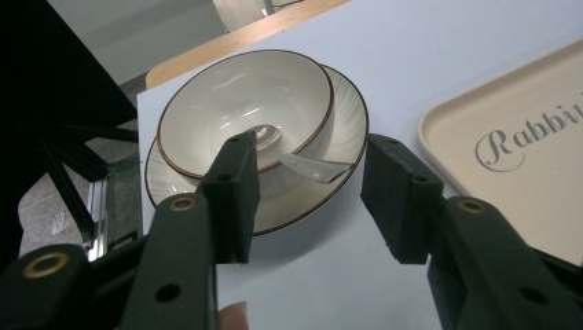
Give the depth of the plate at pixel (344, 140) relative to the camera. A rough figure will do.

about 9 inches

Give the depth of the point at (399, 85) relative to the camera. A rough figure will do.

about 11 inches

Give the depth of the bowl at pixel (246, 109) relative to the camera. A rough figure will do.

about 9 inches

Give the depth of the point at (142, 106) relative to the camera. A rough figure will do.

about 14 inches

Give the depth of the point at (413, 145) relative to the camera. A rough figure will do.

about 9 inches

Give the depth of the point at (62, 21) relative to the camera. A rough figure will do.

about 37 inches

